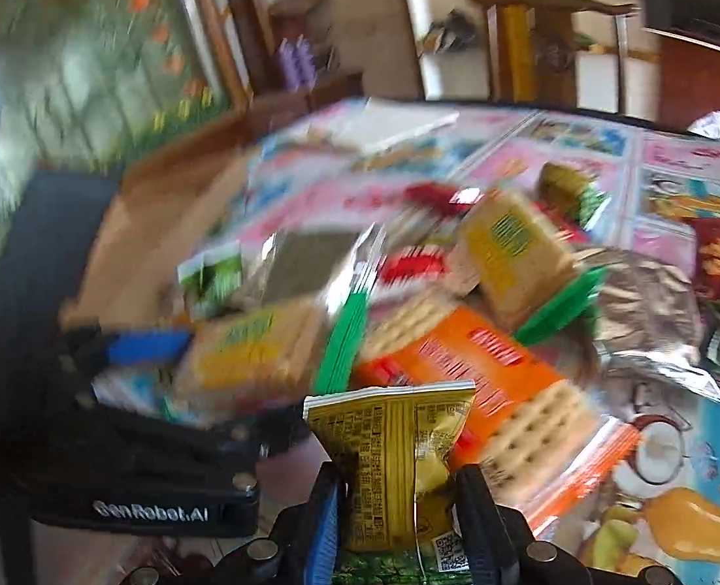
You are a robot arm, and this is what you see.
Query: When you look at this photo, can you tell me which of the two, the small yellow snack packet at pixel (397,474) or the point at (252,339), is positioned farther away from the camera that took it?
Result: The point at (252,339)
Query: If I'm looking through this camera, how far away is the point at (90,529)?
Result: 8.7 cm
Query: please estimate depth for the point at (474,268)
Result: 20.6 cm
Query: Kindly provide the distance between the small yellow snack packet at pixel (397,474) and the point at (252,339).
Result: 10.3 cm
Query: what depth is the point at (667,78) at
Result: 98.3 cm
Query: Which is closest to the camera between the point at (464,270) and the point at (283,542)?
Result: The point at (283,542)
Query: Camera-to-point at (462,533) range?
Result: 8.9 cm
